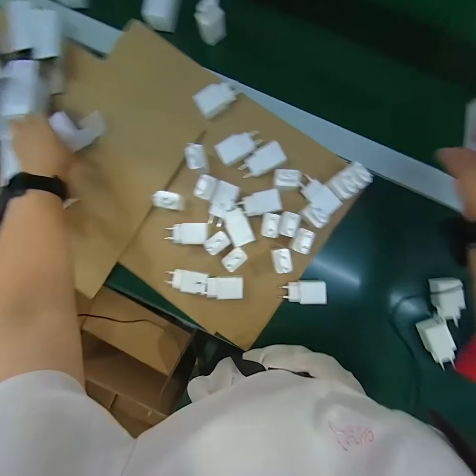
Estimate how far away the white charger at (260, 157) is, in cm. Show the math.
Opposite edges: (238, 170), (280, 146)
Real span ~ 8.7 cm
Span in the image = sqrt((280 - 238)**2 + (170 - 146)**2) = 48 px
Focal length ~ 240 px
Depth = focal length * real span / span in the image = 240 * 8.7 / 48 = 43.5 cm
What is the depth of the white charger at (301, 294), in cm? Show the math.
Opposite edges: (280, 287), (326, 287)
Real span ~ 8.2 cm
Span in the image = 326 - 280 = 46 px
Depth = focal length * real span / span in the image = 240 * 8.2 / 46 = 42.8 cm
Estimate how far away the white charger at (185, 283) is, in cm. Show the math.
Opposite edges: (167, 272), (207, 279)
Real span ~ 7.5 cm
Span in the image = sqrt((207 - 167)**2 + (279 - 272)**2) = 41 px
Depth = focal length * real span / span in the image = 240 * 7.5 / 41 = 43.9 cm
